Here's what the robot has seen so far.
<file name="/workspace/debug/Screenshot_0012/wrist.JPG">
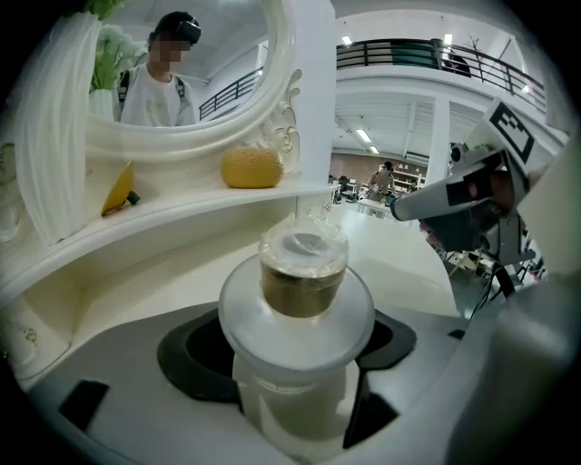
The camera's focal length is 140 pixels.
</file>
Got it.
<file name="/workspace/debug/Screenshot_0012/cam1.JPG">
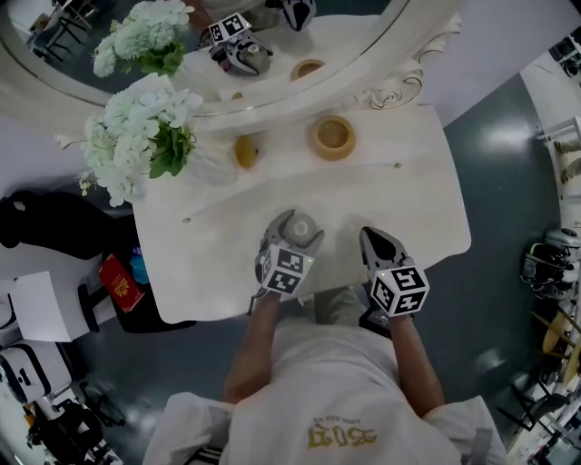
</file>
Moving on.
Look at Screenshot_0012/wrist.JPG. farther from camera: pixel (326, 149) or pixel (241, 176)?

Pixel (326, 149)

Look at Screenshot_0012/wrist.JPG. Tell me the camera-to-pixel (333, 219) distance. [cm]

Approx. 37.9 cm

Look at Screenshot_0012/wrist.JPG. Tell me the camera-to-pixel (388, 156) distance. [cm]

Approx. 414.2 cm

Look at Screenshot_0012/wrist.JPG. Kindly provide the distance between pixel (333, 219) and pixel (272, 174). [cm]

Approx. 23.8 cm

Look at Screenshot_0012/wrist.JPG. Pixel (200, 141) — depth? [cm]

Approx. 16.5 cm

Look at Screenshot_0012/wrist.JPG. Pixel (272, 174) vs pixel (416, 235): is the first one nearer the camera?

Yes

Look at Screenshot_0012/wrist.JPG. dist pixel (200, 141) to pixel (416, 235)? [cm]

Approx. 55.4 cm

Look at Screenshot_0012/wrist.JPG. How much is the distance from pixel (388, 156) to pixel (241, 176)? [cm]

Approx. 612.9 cm

